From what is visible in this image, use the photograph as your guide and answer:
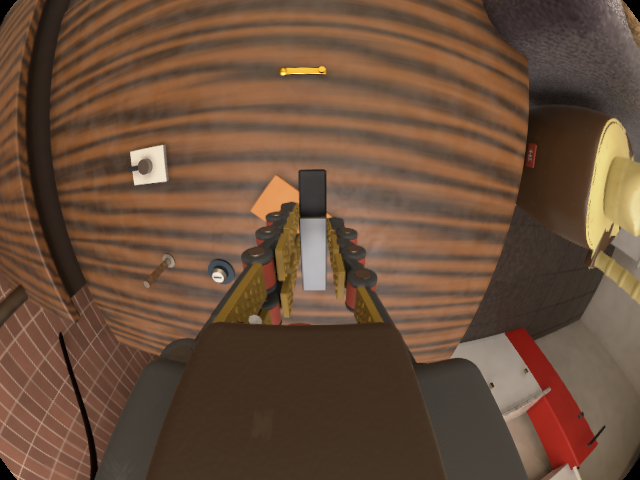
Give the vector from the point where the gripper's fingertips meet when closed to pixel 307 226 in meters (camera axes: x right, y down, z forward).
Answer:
(-0.005, -0.010, 0.013)

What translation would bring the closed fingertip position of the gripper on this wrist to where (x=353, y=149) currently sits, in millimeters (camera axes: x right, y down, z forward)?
(60, -147, 190)

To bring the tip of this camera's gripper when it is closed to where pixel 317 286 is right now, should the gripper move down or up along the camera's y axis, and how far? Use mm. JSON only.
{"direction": "down", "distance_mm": 43}

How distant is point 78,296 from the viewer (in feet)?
2.908

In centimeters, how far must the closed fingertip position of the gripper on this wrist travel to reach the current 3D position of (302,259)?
3.3

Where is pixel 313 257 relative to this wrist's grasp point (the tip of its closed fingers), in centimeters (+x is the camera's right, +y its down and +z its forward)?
(0.0, 1.5, 2.5)

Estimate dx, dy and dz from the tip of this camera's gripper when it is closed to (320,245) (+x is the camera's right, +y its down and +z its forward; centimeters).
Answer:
(0.6, 0.5, 2.0)

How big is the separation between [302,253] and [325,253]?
1.9 cm

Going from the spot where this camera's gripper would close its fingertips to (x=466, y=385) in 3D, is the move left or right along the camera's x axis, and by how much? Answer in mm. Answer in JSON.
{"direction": "right", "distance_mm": 38}

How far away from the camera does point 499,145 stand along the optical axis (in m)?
0.346

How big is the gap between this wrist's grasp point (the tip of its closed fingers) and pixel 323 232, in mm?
18

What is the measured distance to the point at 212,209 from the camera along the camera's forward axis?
39.7 cm

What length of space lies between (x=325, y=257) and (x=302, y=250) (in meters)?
0.020

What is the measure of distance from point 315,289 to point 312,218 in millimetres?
69

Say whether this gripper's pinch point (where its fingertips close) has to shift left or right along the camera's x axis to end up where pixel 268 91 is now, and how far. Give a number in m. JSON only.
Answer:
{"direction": "left", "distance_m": 0.077}

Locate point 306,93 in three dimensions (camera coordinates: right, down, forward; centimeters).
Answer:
(-2.1, -23.1, 31.8)

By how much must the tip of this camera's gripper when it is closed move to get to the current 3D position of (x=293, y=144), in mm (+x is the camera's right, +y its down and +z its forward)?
(-38, -154, 185)

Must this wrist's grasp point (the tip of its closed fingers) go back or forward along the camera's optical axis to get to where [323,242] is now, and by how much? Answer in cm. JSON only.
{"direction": "forward", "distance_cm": 1.9}

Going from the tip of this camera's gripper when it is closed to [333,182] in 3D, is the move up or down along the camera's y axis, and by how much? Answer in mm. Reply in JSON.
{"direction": "up", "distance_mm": 96}

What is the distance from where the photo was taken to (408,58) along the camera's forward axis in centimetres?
28.8
